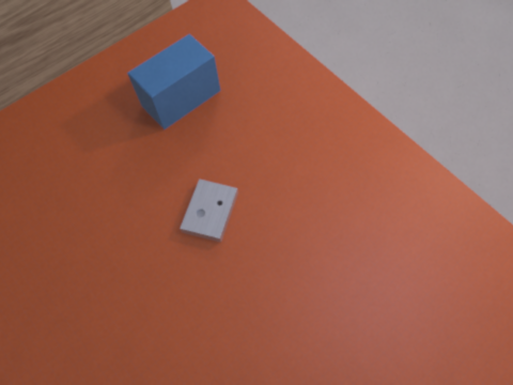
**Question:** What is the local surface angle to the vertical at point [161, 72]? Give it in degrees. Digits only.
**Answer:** 90

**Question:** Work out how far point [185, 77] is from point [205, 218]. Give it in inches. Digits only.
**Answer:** 6.7

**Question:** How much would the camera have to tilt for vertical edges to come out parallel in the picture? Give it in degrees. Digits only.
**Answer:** 64

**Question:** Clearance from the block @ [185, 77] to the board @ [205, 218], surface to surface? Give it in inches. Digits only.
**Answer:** 3.6

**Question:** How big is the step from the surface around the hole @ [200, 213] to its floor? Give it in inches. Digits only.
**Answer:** 0.2

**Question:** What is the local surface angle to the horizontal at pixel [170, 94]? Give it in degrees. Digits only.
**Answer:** 90

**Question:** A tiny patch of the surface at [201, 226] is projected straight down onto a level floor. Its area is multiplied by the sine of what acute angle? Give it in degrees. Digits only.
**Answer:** 89

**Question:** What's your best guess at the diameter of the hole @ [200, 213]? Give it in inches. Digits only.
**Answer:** 0.4

